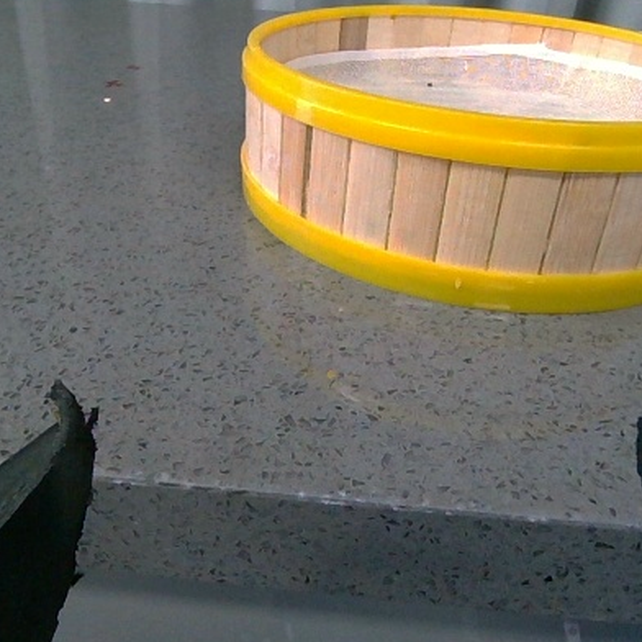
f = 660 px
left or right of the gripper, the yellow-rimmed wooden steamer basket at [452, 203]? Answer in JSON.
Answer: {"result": "right"}
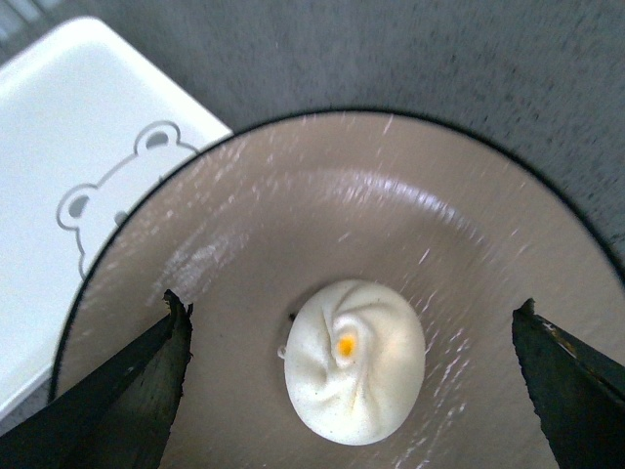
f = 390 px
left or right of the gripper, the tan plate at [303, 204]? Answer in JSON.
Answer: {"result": "left"}
